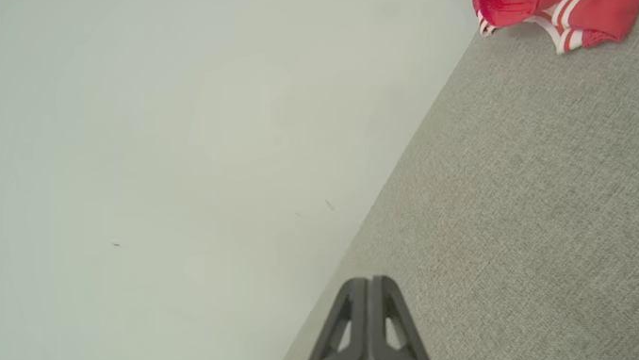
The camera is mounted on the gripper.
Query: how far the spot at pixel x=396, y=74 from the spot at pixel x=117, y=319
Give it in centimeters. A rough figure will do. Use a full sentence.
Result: The spot at pixel x=396, y=74 and the spot at pixel x=117, y=319 sit about 55 cm from each other.
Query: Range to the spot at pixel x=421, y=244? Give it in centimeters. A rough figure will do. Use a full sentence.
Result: The spot at pixel x=421, y=244 is at a depth of 33 cm.
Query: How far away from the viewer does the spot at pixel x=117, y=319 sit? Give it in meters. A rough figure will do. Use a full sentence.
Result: The spot at pixel x=117, y=319 has a depth from the camera of 0.73 m.
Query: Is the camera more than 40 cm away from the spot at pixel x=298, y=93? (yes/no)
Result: yes
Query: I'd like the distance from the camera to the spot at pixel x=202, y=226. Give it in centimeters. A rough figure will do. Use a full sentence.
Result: The range from the camera to the spot at pixel x=202, y=226 is 68 cm.
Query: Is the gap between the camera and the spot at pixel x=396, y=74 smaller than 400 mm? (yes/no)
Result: no
